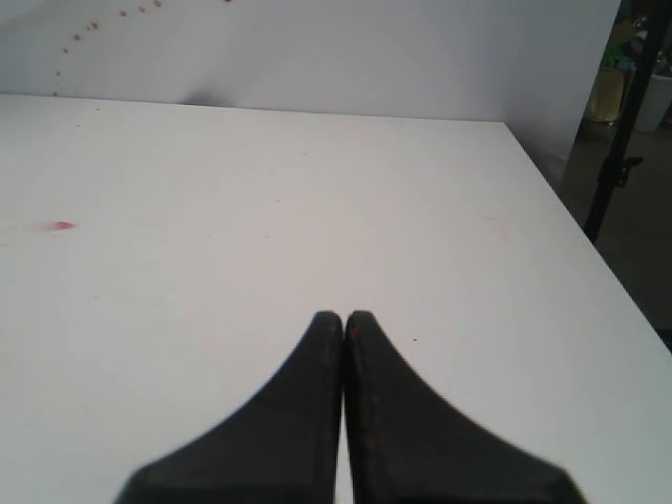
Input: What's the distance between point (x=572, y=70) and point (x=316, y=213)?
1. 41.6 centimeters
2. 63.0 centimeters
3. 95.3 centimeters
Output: 1
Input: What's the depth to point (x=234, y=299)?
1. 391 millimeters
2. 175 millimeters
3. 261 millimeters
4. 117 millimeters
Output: 1
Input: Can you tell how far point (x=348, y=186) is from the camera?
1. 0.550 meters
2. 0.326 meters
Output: 1
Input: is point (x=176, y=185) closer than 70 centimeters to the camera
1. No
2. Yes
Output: 2
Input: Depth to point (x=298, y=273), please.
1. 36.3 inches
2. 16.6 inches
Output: 2
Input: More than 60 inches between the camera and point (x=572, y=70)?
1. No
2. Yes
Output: 1
